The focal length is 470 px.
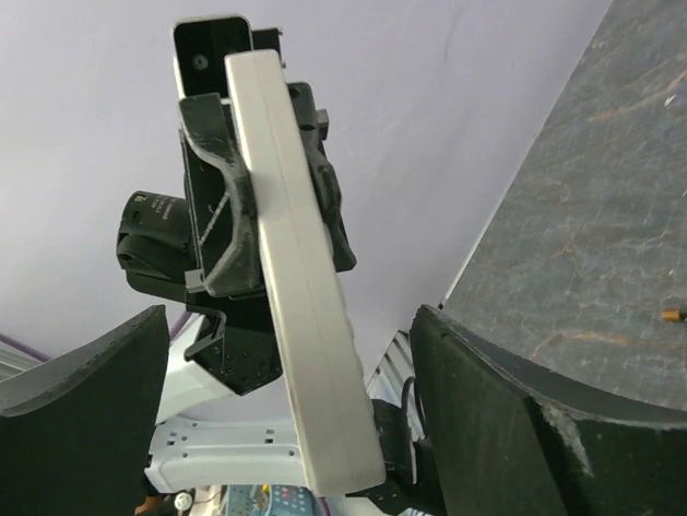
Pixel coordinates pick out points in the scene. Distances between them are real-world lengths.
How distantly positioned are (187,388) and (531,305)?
14.39 inches

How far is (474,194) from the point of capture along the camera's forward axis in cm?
74.5

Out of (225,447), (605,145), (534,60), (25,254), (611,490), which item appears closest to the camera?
(611,490)

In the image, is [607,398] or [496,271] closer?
[607,398]

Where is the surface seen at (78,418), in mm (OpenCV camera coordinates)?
(-47, 29, 79)

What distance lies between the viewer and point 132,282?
1.022 ft

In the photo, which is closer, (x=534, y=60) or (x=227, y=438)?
(x=227, y=438)

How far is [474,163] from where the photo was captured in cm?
73.3

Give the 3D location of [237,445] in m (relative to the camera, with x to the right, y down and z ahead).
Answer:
(-0.103, 0.181, 0.446)

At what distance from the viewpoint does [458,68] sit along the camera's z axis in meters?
0.692

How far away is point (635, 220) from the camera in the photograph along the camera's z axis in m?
0.451

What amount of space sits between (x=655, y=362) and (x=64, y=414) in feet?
1.358

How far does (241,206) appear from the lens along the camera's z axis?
139 mm

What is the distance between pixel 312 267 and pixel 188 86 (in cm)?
16.7

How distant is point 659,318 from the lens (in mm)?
389

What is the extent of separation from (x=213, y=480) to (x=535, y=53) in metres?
0.698

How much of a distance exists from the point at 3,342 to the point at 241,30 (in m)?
0.685

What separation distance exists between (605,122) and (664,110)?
72 mm

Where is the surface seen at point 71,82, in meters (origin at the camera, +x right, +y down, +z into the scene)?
(-0.366, -0.237, 0.599)

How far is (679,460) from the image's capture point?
0.052 m

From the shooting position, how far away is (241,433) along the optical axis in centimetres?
45.7

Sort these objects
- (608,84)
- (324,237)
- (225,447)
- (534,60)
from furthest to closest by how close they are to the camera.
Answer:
1. (534,60)
2. (608,84)
3. (225,447)
4. (324,237)

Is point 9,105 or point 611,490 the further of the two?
point 9,105
